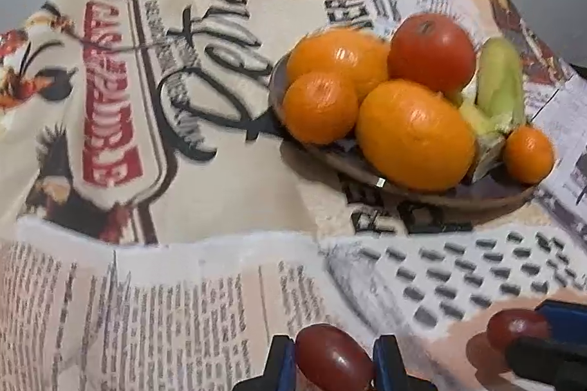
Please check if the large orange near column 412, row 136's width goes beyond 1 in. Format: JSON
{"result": true}
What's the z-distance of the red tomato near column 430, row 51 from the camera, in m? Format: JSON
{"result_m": 0.184}
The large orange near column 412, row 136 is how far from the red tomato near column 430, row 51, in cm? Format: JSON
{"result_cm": 5.3}
